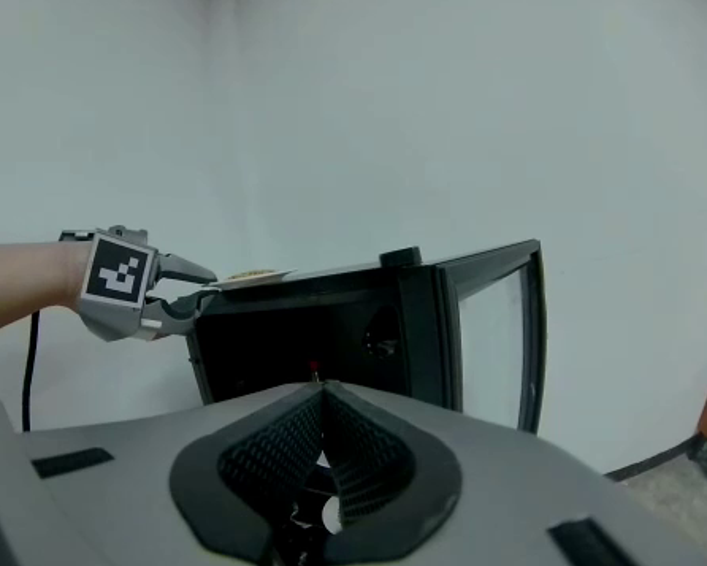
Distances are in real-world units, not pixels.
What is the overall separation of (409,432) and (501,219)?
24.85 inches

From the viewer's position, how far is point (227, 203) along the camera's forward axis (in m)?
0.728

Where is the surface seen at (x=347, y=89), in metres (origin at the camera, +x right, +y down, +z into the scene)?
(-0.003, -0.578, 0.595)

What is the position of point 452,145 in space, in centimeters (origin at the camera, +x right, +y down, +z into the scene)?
(26.4, -35.1, 55.1)

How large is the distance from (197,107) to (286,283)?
2.984ft

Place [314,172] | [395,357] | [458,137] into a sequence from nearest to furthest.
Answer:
[395,357]
[458,137]
[314,172]

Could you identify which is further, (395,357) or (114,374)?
(114,374)

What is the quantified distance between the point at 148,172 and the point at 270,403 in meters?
0.779

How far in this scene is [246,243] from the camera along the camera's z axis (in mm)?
736

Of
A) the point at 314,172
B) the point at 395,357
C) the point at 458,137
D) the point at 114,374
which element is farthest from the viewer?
the point at 314,172

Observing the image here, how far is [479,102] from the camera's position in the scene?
20.12 inches

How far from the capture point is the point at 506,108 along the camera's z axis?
495 millimetres

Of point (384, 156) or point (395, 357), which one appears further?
point (384, 156)

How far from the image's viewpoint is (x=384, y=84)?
0.567 meters

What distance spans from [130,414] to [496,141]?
1144mm

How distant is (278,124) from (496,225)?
28.28 inches

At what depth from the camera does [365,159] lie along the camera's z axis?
61.4 centimetres

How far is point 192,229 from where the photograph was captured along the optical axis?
647 millimetres

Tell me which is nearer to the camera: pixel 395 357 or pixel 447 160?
pixel 395 357

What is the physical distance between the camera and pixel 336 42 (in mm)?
576

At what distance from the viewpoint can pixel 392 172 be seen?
60.2 cm

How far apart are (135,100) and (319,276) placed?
82.6cm

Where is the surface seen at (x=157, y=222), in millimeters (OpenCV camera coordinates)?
(-549, -165, 534)
